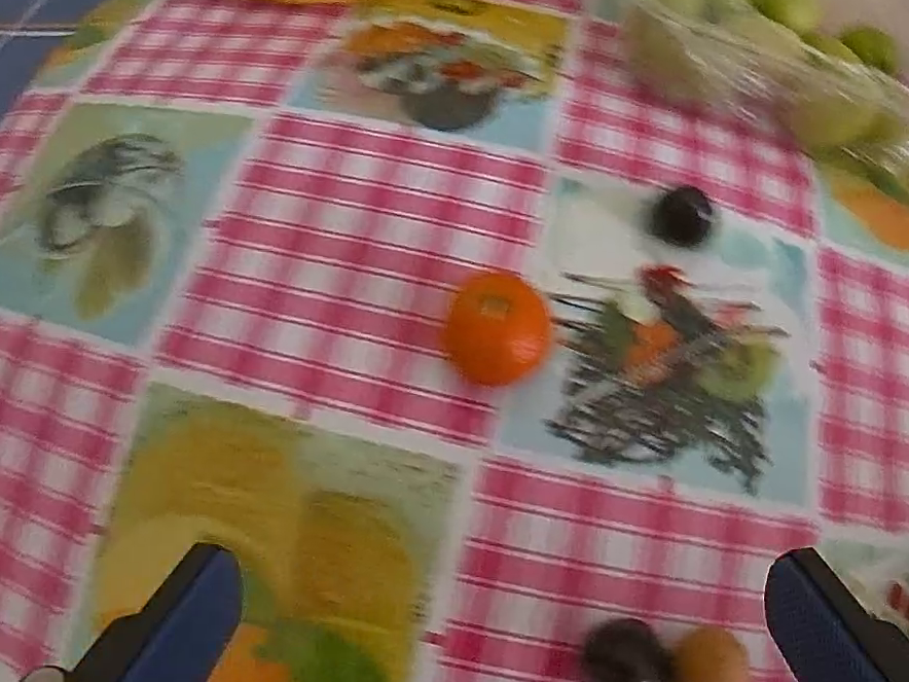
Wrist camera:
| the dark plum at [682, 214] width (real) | 0.026 meters |
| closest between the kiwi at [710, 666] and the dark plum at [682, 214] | the kiwi |
